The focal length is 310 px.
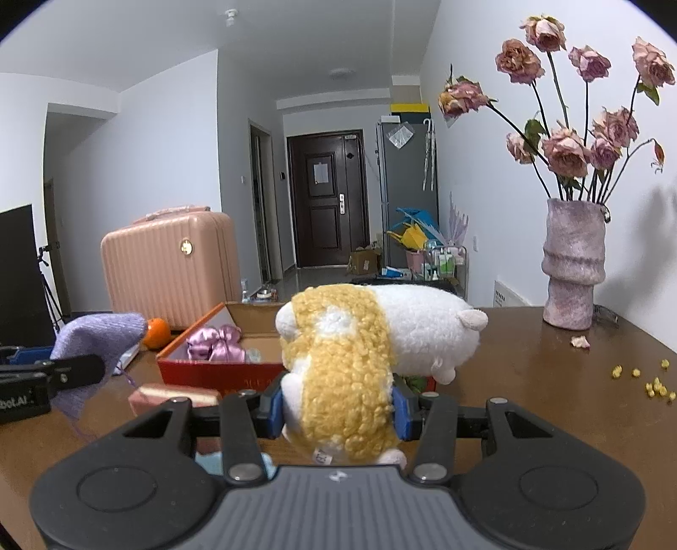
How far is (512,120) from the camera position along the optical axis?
98.7cm

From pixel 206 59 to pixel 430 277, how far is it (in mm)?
2888

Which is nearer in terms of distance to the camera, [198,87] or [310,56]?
[198,87]

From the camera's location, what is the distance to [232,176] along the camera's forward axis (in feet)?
9.170

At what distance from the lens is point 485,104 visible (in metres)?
0.346

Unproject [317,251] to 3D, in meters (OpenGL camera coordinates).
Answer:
(-0.351, 0.843, -4.903)

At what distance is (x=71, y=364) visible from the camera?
0.430ft

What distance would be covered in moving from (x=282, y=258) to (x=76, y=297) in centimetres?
299.1

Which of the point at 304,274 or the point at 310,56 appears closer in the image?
the point at 310,56

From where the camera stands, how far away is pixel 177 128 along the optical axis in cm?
238.0

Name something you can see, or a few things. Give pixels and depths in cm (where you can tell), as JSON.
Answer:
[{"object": "yellow-and-white plush toy", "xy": [360, 351], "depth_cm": 12.8}, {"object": "small pink box", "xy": [168, 394]}]

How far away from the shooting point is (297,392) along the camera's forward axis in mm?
111

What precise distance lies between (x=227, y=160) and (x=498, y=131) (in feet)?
7.876

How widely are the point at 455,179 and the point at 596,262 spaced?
1917 mm

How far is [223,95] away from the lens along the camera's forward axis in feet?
7.785

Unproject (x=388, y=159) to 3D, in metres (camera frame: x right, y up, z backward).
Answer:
(0.467, 1.387, -2.748)

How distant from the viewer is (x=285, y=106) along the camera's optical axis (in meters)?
3.905
